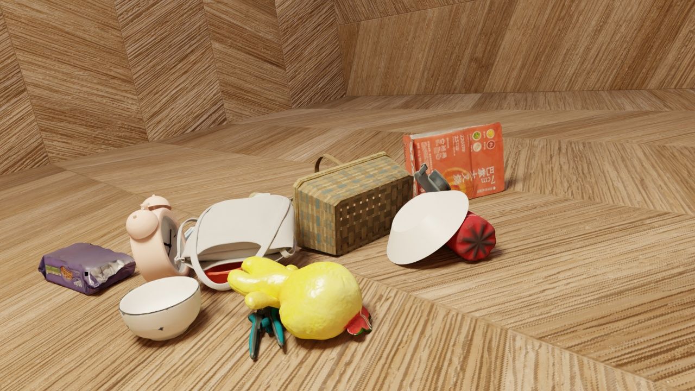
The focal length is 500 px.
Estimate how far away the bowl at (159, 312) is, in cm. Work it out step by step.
Edge pixels: (118, 307), (200, 307)
True size ≈ 12.1 cm
Apparent size = 200 - 118 = 82 px
Distance = focal length * true size / apparent size = 500 * 12.1 / 82 = 73.8 cm
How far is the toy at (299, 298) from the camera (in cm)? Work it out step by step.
Edge pixels: (228, 284), (362, 294)
True size ≈ 18.6 cm
Apparent size = sqrt((362 - 228)^2 + (294 - 284)^2) = 134 px
Distance = focal length * true size / apparent size = 500 * 18.6 / 134 = 69.4 cm
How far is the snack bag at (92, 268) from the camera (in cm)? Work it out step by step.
Edge pixels: (44, 255), (125, 278)
True size ≈ 16.4 cm
Apparent size = sqrt((125 - 44)^2 + (278 - 255)^2) = 84 px
Distance = focal length * true size / apparent size = 500 * 16.4 / 84 = 97.6 cm
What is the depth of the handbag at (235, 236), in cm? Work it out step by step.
Edge pixels: (177, 261), (290, 199)
True size ≈ 21.6 cm
Apparent size = sqrt((290 - 177)^2 + (261 - 199)^2) = 129 px
Distance = focal length * true size / apparent size = 500 * 21.6 / 129 = 83.7 cm
